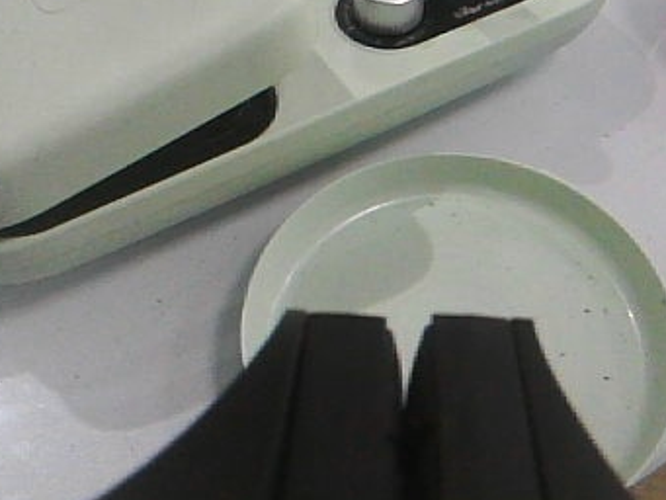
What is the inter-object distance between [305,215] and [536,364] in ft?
1.107

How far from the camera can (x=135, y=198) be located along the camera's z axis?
398 mm

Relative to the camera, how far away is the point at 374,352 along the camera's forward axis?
108mm

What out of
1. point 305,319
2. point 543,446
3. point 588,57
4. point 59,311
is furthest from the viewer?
point 588,57

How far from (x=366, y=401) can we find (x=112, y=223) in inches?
12.55

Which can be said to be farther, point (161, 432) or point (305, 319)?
point (161, 432)

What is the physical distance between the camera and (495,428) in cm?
9.2

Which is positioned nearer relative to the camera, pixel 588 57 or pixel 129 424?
pixel 129 424

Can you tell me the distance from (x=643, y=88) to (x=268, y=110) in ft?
0.719

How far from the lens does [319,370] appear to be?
10.4cm

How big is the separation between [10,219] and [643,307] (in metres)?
0.265

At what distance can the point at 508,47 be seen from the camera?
1.503ft

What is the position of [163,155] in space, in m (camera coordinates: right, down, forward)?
(-0.071, -0.040, 0.408)

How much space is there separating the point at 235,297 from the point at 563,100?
0.208m

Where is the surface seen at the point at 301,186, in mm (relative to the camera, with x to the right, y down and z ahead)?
(-15, -31, 471)

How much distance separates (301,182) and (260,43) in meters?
0.110

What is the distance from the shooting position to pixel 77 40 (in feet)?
1.229

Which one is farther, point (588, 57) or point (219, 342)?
point (588, 57)

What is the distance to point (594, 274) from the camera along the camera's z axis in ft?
1.430

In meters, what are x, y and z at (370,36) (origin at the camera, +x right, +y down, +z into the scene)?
(0.017, -0.101, 0.447)

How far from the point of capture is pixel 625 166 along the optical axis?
47.9cm

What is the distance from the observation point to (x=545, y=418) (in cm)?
9.5

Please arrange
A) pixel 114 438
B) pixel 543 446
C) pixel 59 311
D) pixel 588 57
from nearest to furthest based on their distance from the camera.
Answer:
pixel 543 446, pixel 114 438, pixel 59 311, pixel 588 57
